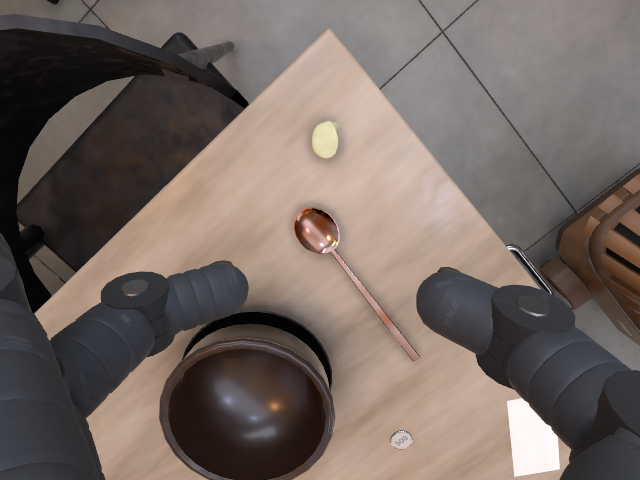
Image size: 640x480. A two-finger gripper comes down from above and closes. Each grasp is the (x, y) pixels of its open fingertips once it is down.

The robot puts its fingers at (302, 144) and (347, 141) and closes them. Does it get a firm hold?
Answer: Yes

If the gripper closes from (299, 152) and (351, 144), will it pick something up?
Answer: Yes

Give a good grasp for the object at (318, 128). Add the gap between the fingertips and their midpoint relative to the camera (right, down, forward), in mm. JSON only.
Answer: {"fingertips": [[300, 139], [349, 140]], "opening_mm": 46, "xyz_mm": [4, -95, 412]}

